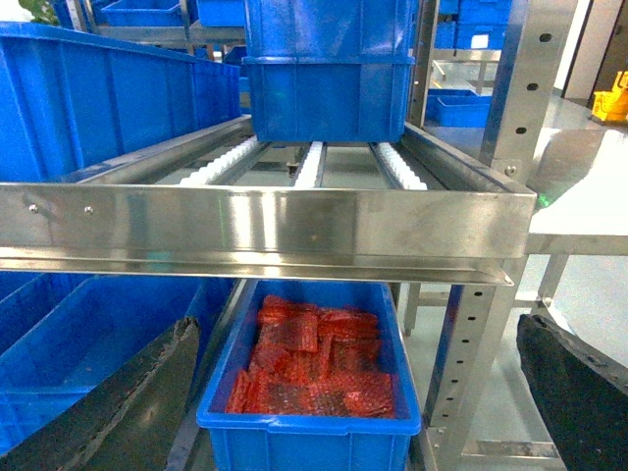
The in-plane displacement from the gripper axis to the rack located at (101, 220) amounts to 23.0 cm to the left and 10.7 cm down.
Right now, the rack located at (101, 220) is 37.0 cm from the gripper tips.
